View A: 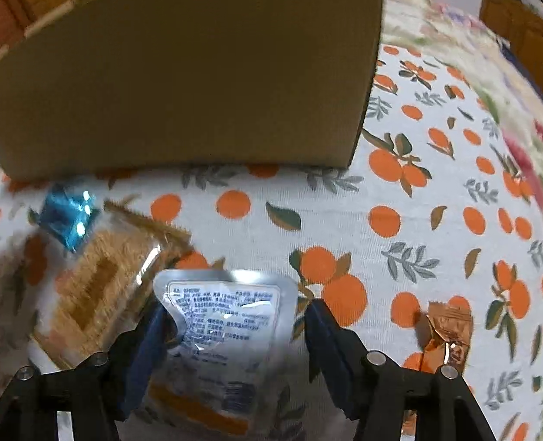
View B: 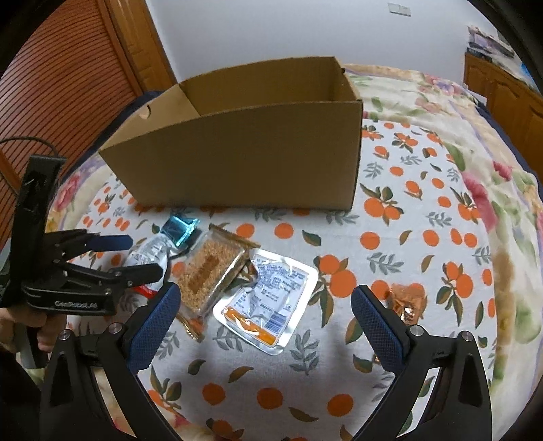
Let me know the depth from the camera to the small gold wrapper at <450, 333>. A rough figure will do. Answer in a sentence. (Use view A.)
Looking through the camera, the small gold wrapper at <450, 333> is about 103 millimeters away.
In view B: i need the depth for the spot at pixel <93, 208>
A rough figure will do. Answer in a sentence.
The z-distance from the camera to the spot at pixel <93, 208> is 347 millimeters.
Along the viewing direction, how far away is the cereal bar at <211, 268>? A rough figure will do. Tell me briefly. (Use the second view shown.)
The depth of the cereal bar at <211, 268> is 187 millimeters.
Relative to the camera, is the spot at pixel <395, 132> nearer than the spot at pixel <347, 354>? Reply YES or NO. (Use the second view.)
NO.
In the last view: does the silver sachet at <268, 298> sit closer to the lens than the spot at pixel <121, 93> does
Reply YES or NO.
YES.
